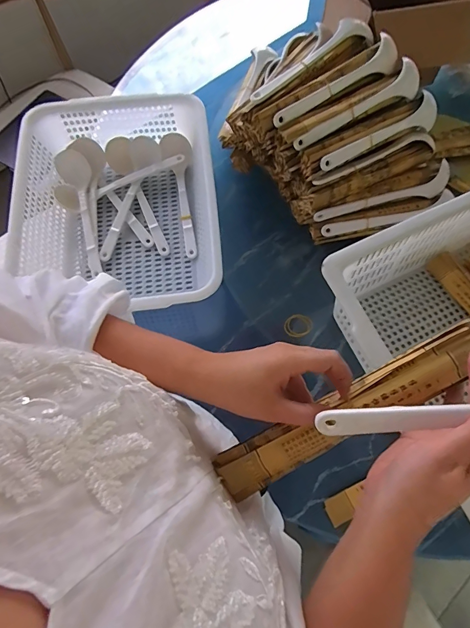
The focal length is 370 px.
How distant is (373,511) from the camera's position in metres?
0.279

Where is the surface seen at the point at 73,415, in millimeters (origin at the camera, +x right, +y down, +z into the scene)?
(-98, 61, 233)

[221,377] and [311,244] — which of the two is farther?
[311,244]

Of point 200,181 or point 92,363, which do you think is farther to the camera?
point 200,181

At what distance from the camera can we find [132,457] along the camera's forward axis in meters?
0.248

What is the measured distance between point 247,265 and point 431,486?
546mm

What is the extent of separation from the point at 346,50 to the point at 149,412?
68.3 centimetres

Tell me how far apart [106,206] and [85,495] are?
68.4 cm

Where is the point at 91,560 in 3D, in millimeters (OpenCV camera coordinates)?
(-70, 121, 191)

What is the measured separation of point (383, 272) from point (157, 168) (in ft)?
1.652

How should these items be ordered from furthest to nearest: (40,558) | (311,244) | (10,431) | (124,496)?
(311,244), (124,496), (10,431), (40,558)

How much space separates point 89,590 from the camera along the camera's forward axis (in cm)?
18.1

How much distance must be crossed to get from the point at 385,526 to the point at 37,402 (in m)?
0.247

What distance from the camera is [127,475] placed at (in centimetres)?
23.9

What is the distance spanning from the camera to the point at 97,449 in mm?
233

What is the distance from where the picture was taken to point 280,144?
0.599 meters

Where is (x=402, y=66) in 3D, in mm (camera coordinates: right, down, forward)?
(280, -413, 606)

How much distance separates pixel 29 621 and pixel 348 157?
643 mm

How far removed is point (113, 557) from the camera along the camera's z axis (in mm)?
198

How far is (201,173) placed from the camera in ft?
2.476

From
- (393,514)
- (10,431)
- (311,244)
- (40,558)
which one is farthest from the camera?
(311,244)

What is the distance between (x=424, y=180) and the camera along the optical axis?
671mm

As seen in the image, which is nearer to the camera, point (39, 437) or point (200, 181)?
point (39, 437)
